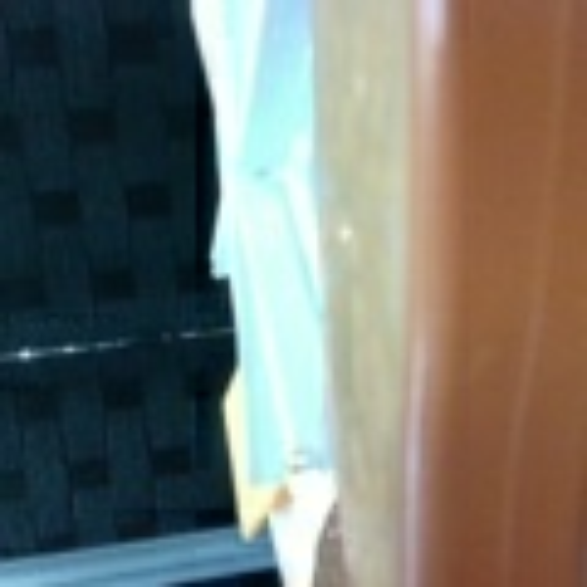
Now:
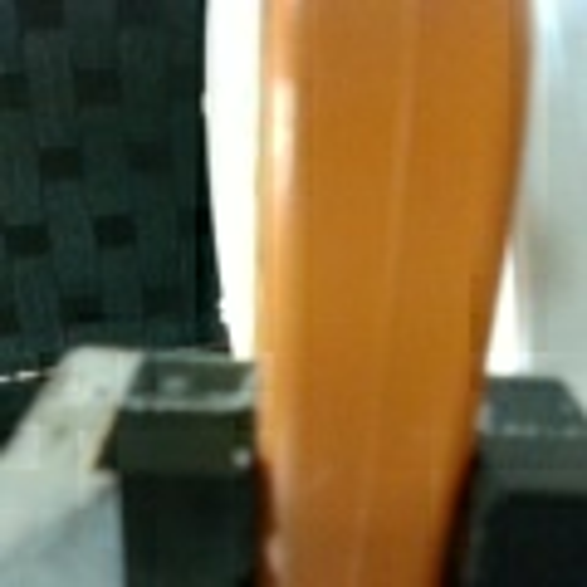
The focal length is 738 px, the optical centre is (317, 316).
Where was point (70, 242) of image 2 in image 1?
[100, 210]
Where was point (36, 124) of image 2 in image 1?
[65, 83]
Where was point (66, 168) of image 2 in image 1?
[95, 131]
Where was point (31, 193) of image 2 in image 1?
[60, 156]
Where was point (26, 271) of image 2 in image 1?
[55, 240]
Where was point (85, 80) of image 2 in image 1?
[116, 36]
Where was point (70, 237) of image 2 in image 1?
[100, 205]
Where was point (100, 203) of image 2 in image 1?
[131, 169]
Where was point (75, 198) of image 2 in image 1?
[105, 163]
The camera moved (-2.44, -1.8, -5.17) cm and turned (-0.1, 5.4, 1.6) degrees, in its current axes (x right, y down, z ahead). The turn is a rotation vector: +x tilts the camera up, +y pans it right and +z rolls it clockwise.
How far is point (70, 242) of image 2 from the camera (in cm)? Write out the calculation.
In image 1: (100, 210)
Lens distortion: small
With the camera's turn undone = (100, 210) rotated by (0.1, -5.4, -1.6) degrees = (19, 212)
Disparity in x = 19 - 70 = -51 px
Pixels from centre = 19 - 317 = -298 px
Depth = (focal length * move right - pixels from centre * move ahead) / disparity = (738 * (-2.44) - (-298) * (-5.17)) / (-51) = (-1800.72 - 1540.66) / (-51) = -3341.38 / (-51) = 65.5 cm
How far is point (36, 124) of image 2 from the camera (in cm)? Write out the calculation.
In image 1: (65, 83)
Lens distortion: small
With the camera's turn undone = (65, 83) rotated by (0.1, -5.4, -1.6) degrees = (-22, 81)
Disparity in x = -22 - 36 = -58 px
Pixels from centre = -22 - 317 = -339 px
Depth = (focal length * move right - pixels from centre * move ahead) / disparity = (738 * (-2.44) - (-339) * (-5.17)) / (-58) = (-1800.72 - 1752.63) / (-58) = -3553.35 / (-58) = 61.3 cm
